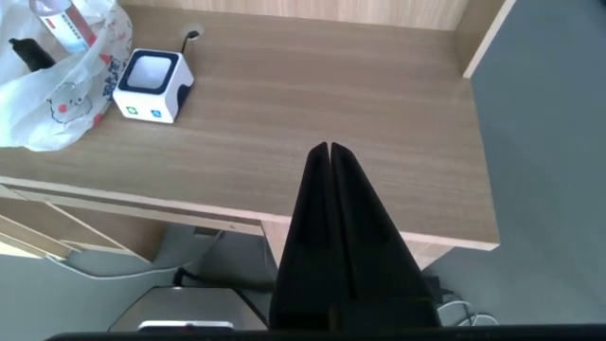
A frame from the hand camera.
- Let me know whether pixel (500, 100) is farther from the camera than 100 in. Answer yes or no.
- no
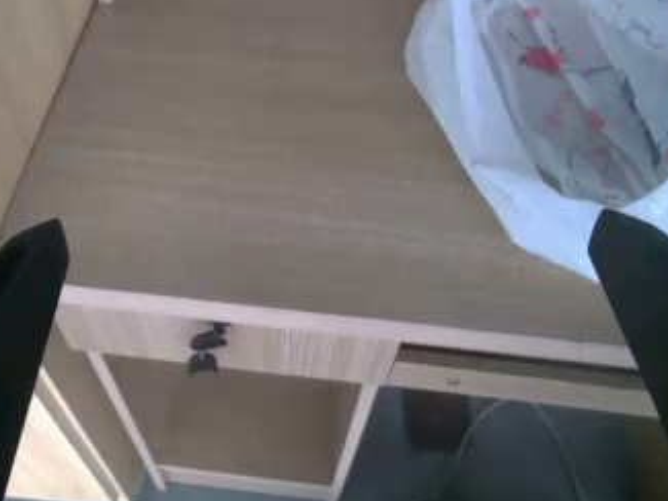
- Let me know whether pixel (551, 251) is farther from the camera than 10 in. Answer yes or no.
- yes
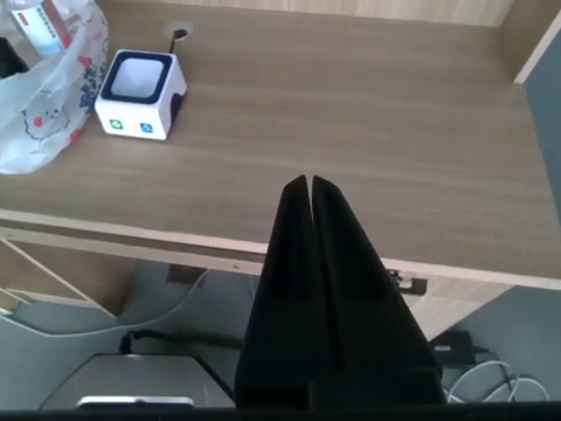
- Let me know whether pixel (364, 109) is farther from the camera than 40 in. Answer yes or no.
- no
